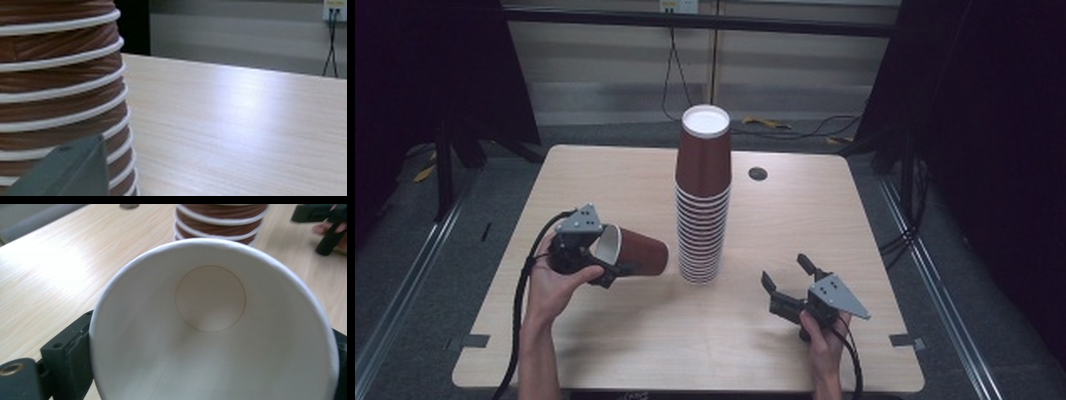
- estimated 3D distance, point [94, 114] to point [32, 75]: 1.3 inches
- distance between point [289, 173] and point [296, 22]: 51.6 inches
- foreground pick, point [296, 22] vs point [32, 75]: point [32, 75]
- point [289, 173] distance to camera: 10.2 inches
- point [94, 114] z-depth: 7.5 inches
- viewer distance to point [48, 147]: 7.3 inches
- more remote of point [213, 115] and point [29, 76]: point [213, 115]
